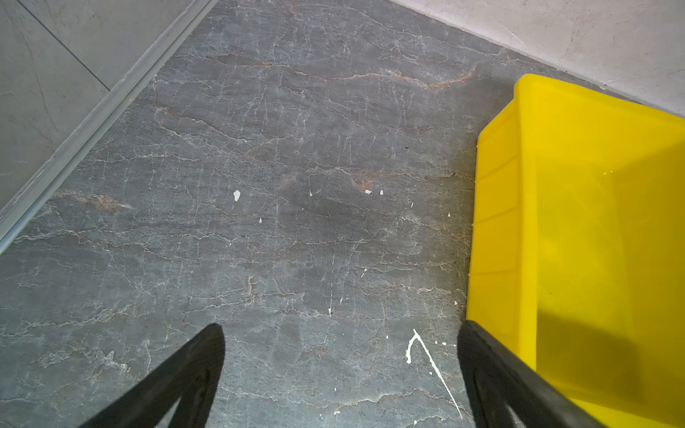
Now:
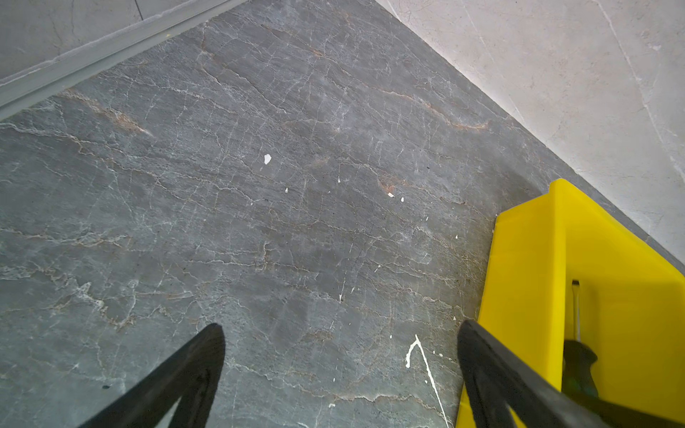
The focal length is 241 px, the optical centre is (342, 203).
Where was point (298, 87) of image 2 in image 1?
[253, 109]
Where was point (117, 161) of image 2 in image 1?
[110, 241]
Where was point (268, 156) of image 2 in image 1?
[237, 192]
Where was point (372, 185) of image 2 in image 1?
[346, 187]
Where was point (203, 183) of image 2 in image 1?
[184, 237]
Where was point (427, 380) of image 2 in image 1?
[432, 371]
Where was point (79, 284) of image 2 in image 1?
[105, 354]
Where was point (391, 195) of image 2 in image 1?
[368, 191]
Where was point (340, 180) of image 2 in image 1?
[312, 193]
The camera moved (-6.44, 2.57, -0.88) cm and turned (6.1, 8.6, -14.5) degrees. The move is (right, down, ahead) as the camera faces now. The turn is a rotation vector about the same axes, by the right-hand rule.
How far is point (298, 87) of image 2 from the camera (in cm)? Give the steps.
In image 1: (253, 109)
Lens distortion: small, but non-square pixels can throw off triangulation
Depth ~ 27.0 cm
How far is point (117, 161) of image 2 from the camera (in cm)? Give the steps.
In image 1: (110, 241)
Lens distortion: small
Corrected for the turn = (110, 241) rotated by (-6.1, -8.6, 14.5) degrees = (18, 200)
Parallax in x = 18 - 117 = -99 px
Pixels from centre = 18 - 342 = -324 px
Depth = (focal length * move right - pixels from centre * move ahead) / parallax = (241 * (-6.44) - (-324) * (-0.88)) / (-99) = (-1552.04 - 285.12) / (-99) = -1837.16 / (-99) = 18.6 cm
